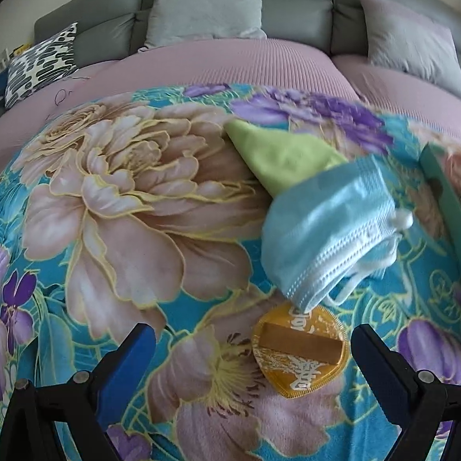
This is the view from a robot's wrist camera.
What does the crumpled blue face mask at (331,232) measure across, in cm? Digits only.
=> 5
